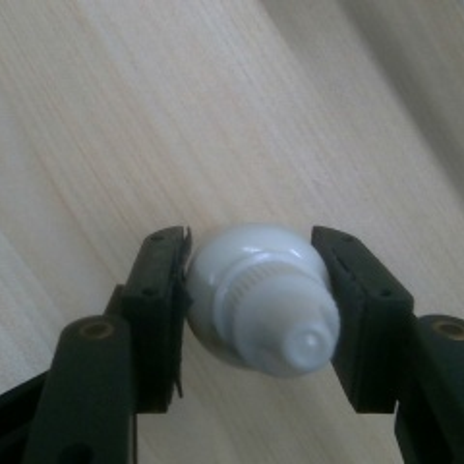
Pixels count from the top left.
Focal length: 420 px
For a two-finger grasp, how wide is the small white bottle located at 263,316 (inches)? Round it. 1in
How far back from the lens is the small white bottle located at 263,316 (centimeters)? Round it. 7cm
